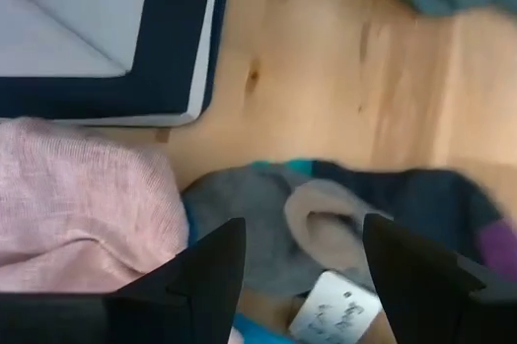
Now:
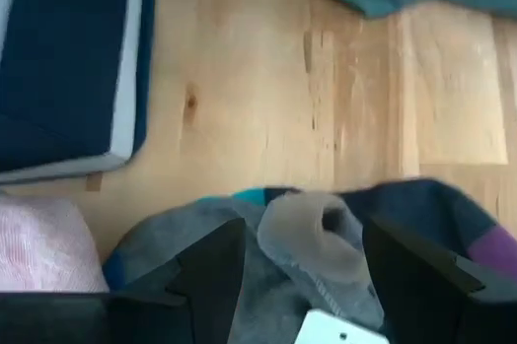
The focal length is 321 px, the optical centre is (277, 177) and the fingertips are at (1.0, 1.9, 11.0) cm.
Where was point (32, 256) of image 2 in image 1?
[133, 190]
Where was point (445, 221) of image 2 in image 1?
[460, 209]
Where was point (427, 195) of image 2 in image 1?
[449, 185]
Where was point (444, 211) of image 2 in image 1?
[461, 201]
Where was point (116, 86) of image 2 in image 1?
[196, 56]
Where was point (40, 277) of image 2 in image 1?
[138, 206]
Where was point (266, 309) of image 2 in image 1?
[294, 264]
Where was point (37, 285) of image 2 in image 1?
[137, 212]
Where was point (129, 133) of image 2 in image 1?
[200, 97]
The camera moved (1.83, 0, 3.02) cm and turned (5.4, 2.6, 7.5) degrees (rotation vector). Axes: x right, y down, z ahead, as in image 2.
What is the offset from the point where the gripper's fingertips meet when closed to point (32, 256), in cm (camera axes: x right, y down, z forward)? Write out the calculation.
In image 1: (133, 190)
Lens distortion: small
Without the rotation = (133, 190) rotated by (-5.4, -2.6, -7.5) degrees = (118, 241)
Shift in x = 118 - 32 = 86 px
Pixels from centre = 118 - 277 = -159 px
Depth = (focal length * move right - pixels from centre * move ahead) / shift = (321 * 1.83 - (-159) * 3.02) / 86 = (587.43 - (-480.18)) / 86 = 1067.61 / 86 = 12.4 cm
Right of the camera = (x - centre x) * depth / focal length = (32 - 277) * 12.4 / 321 = -9.5 cm
Down from the camera = (y - centre y) * depth / focal length = (256 - 177) * 12.4 / 321 = 3.1 cm
From the fingertips = (right, down, depth) - fingertips = (-9.5, 3.1, 12.4) - (1.0, 1.9, 11.0) = (-10.5, 1.2, 1.4) cm
If I closed now, would that point be between the fingertips? no
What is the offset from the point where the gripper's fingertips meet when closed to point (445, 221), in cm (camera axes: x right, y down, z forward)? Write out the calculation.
In image 1: (460, 209)
Lens distortion: small
Without the rotation = (460, 209) rotated by (-5.4, -2.6, -7.5) degrees = (447, 216)
Shift in y = 216 - 221 = -5 px, too small to triangulate
Depth ~ 14.9 cm
Right of the camera = (x - centre x) * depth / focal length = (445 - 277) * 14.9 / 321 = 7.8 cm
Down from the camera = (y - centre y) * depth / focal length = (221 - 177) * 14.9 / 321 = 2.0 cm
From the fingertips = (right, down, depth) - fingertips = (7.8, 2.0, 14.9) - (1.0, 1.9, 11.0) = (6.8, 0.1, 3.9) cm
If I closed now, would that point be between the fingertips? no
